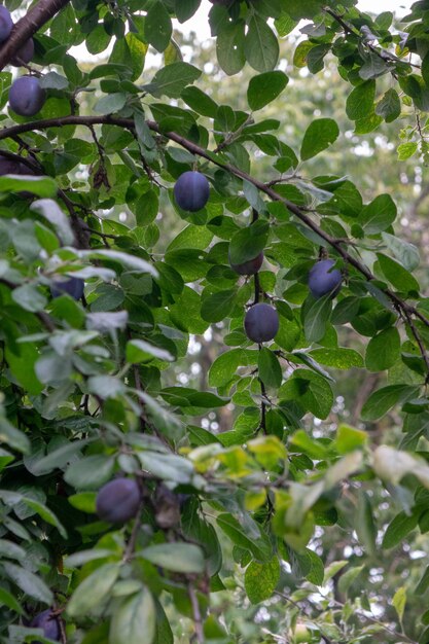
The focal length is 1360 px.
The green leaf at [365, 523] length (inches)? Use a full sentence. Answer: In the real world, the longest dimension of the green leaf at [365, 523] is about 2.1 inches.
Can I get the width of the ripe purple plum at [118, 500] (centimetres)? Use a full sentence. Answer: The span of the ripe purple plum at [118, 500] from edge to edge is 3.6 centimetres.
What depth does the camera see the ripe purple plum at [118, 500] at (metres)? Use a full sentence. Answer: The z-distance from the camera to the ripe purple plum at [118, 500] is 1.131 metres.
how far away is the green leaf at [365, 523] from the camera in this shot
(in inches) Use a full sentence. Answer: The depth of the green leaf at [365, 523] is 44.5 inches.
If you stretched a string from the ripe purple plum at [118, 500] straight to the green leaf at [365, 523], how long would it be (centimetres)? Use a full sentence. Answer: Measured point to point, the ripe purple plum at [118, 500] and the green leaf at [365, 523] are 20.6 centimetres apart.
